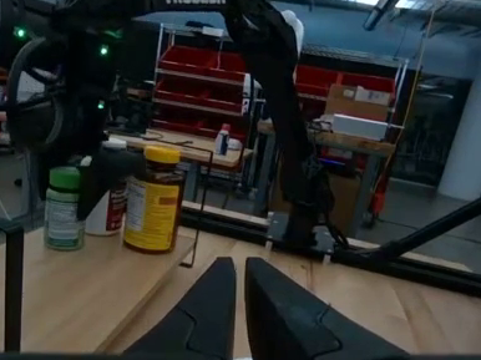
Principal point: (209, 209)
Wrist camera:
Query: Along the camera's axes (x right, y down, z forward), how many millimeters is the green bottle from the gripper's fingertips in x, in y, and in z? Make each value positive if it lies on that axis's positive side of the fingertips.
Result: [-183, -1, 368]
